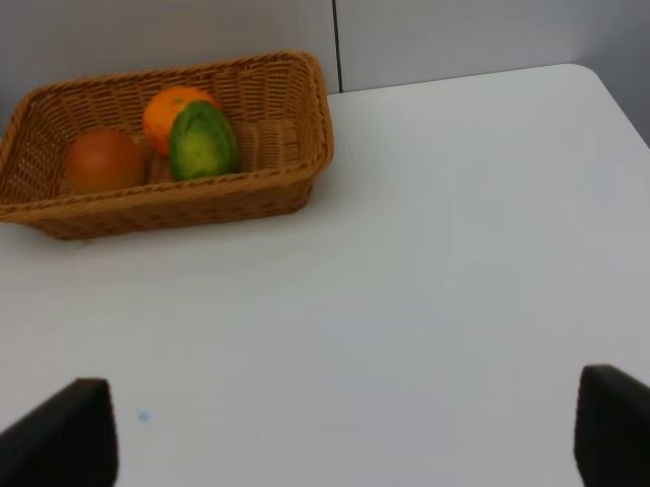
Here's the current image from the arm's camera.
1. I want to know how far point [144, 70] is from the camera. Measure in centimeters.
Approx. 62.2 centimeters
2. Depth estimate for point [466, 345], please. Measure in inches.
Approx. 17.4 inches
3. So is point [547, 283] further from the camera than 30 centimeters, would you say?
Yes
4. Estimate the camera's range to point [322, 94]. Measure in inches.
Approx. 22.6 inches
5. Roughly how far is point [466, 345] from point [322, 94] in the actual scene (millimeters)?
Approx. 272 millimeters
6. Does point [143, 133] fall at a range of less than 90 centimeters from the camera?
Yes
